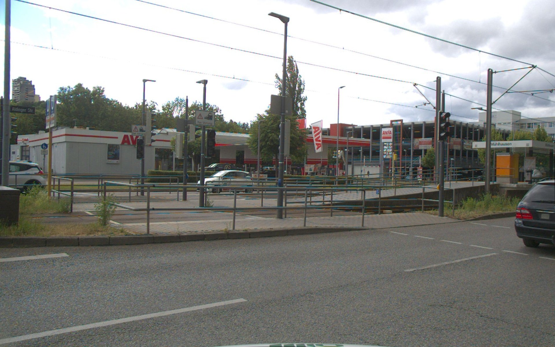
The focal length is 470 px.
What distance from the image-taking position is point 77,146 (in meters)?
43.8

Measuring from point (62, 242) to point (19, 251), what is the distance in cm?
69

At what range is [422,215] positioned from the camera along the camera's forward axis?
15.2 metres

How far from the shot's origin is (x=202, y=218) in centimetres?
1236

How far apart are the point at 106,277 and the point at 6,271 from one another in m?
1.39

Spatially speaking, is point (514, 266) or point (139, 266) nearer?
point (139, 266)

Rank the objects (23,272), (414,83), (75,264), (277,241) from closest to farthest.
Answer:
(23,272) < (75,264) < (277,241) < (414,83)

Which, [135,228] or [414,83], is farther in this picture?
[414,83]

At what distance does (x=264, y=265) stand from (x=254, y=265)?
0.60 ft

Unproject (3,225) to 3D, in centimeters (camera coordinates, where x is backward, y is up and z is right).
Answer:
(-814, -92, -485)

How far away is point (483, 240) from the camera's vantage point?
10.7 m

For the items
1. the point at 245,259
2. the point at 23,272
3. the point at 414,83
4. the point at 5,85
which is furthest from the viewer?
the point at 414,83

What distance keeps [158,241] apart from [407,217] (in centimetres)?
862

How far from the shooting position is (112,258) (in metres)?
7.27

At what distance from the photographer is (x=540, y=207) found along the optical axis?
9.02 metres

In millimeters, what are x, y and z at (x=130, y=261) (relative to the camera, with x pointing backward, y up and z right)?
(-7164, -1331, -2328)

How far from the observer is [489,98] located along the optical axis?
27.0 meters

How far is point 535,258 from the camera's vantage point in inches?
342

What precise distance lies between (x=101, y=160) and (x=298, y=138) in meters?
19.3

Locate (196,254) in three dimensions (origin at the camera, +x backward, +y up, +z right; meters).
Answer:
(-7.93, -1.35, -1.46)

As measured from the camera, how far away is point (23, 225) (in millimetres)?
8648

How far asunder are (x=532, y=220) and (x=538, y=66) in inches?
784

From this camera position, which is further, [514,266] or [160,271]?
[514,266]
